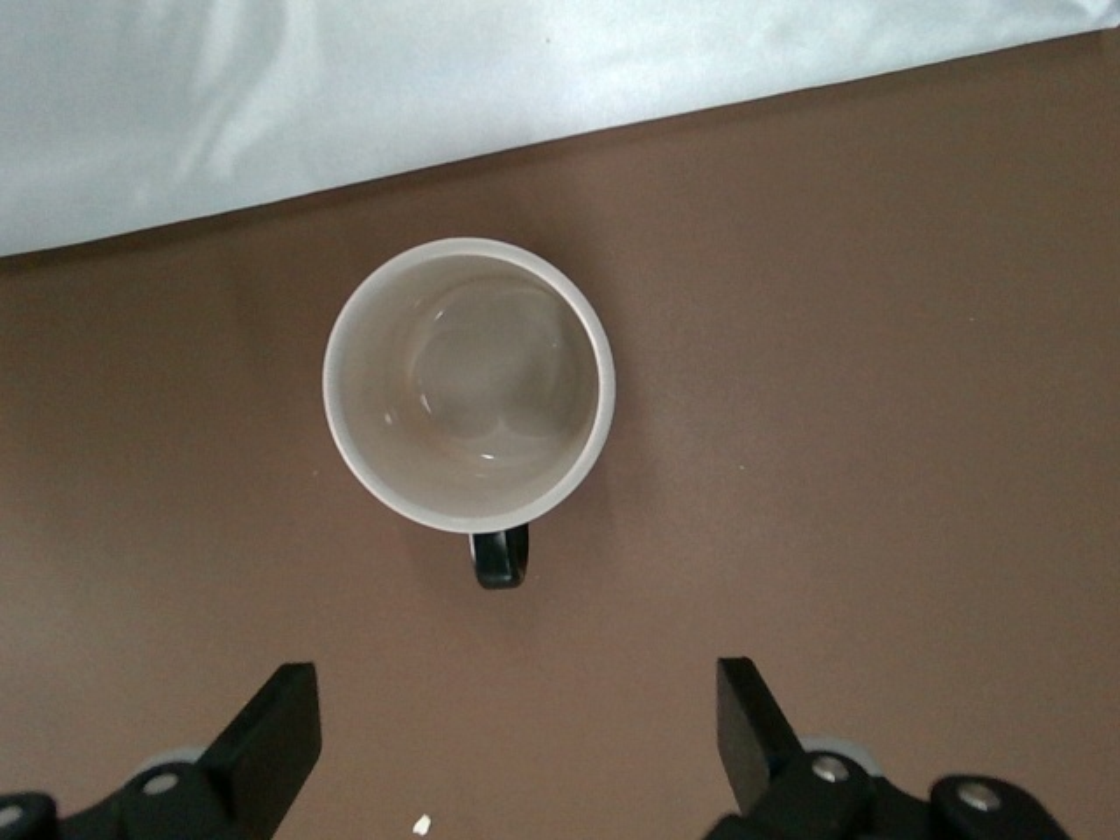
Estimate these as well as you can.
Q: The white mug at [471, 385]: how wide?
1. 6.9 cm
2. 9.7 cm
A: 2. 9.7 cm
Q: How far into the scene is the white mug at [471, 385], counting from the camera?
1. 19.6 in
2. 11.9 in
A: 2. 11.9 in
